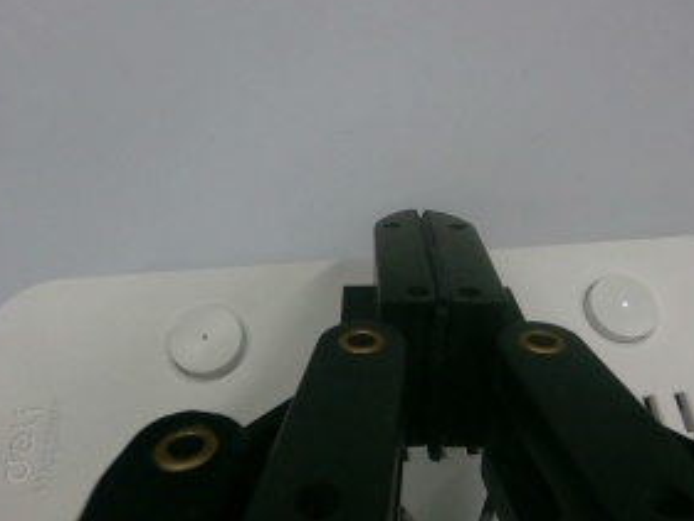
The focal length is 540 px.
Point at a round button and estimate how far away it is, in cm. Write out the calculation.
Pixel: (206, 339)
Endpoints: (169, 341), (243, 341)
Apparent size = 243 - 169 = 74 px
True size ≈ 1.4 cm
Depth = focal length * true size / apparent size = 540 * 1.4 / 74 = 10.2 cm
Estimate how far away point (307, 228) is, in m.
0.155
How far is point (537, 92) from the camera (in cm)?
18.3
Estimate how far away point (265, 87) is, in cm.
18.1
